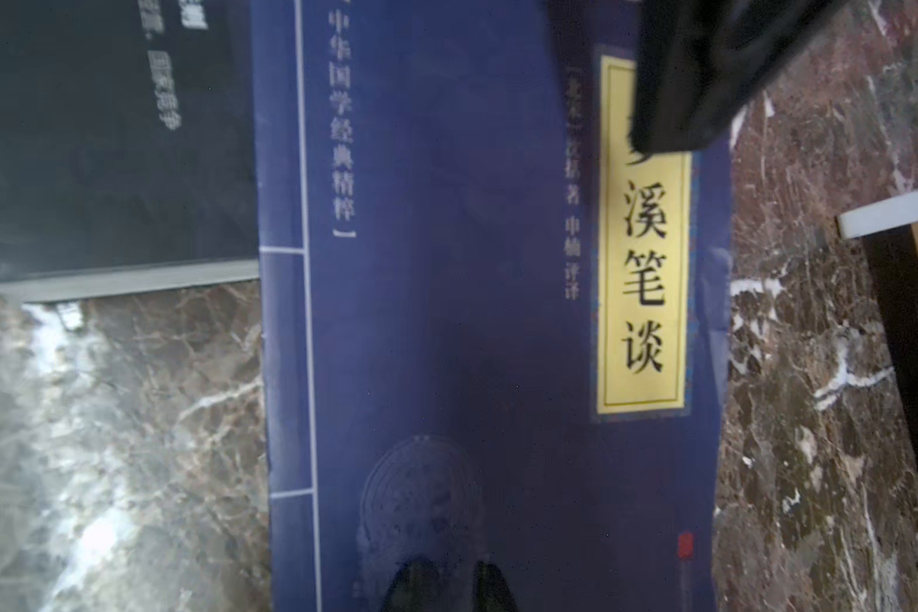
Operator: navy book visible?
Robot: Yes.
